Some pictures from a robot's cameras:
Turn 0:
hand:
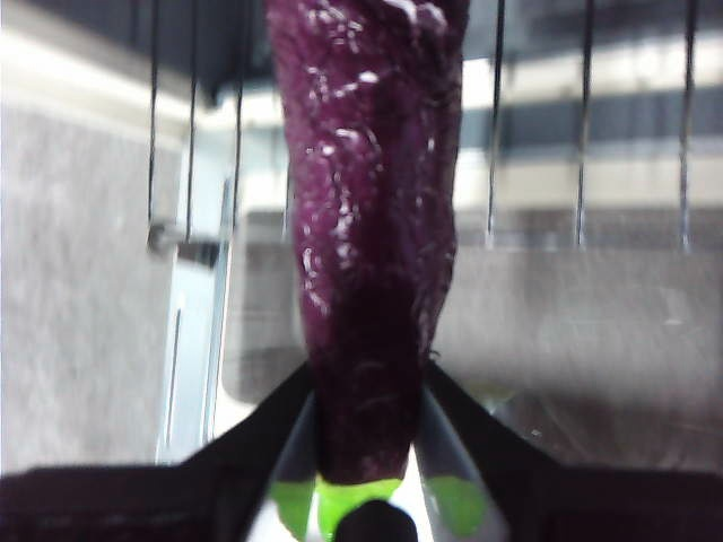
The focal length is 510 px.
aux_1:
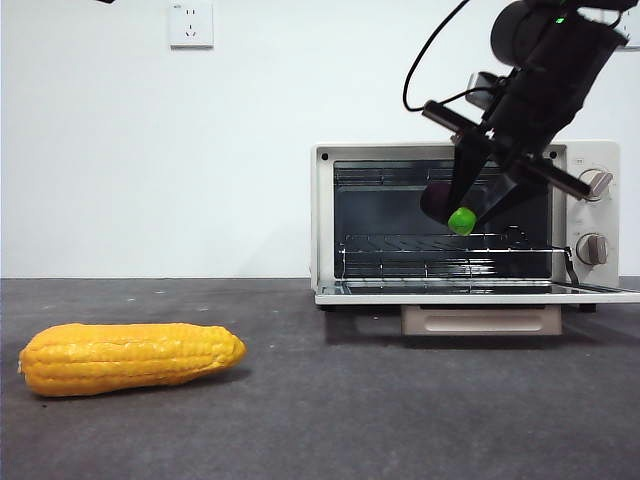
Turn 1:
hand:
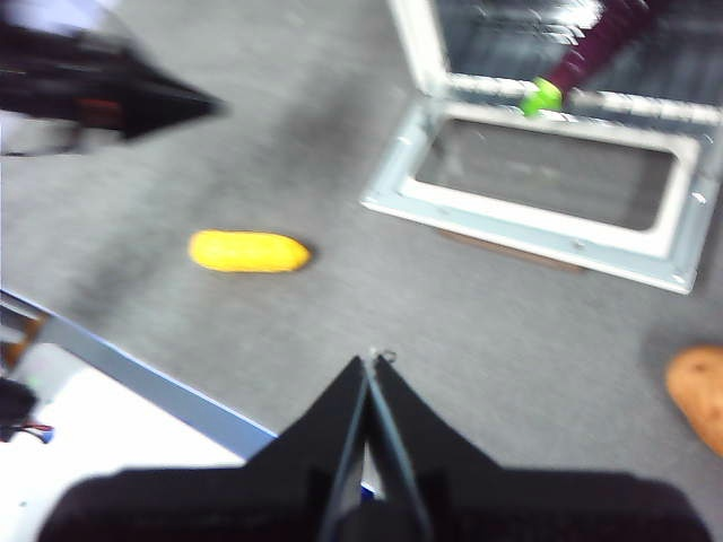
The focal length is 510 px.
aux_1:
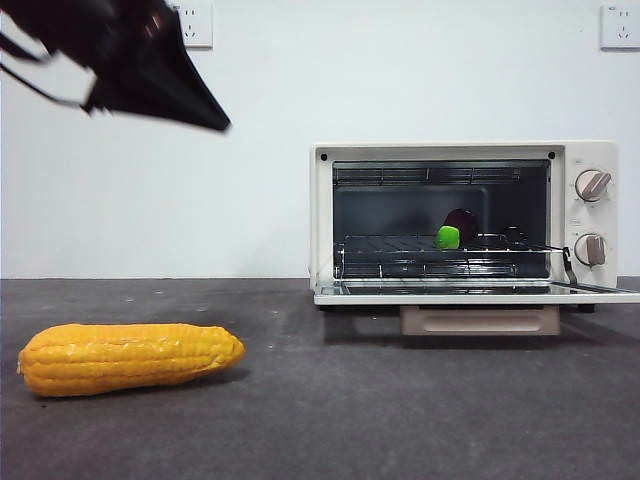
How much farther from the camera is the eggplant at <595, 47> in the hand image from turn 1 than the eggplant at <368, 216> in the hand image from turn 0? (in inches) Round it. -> 13 inches
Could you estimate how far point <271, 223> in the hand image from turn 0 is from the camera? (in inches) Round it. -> 11 inches
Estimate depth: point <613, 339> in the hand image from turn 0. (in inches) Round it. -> 8 inches
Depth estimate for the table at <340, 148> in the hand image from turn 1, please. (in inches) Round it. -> 24 inches
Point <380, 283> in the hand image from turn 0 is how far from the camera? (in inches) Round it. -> 4 inches
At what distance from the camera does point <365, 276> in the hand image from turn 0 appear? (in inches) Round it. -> 4 inches
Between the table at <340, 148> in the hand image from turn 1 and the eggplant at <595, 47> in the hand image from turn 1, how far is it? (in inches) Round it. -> 11 inches
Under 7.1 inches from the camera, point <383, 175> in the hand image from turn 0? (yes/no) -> Yes
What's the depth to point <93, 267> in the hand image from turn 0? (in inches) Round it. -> 13 inches
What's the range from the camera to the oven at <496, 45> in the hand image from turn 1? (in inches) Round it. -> 22 inches
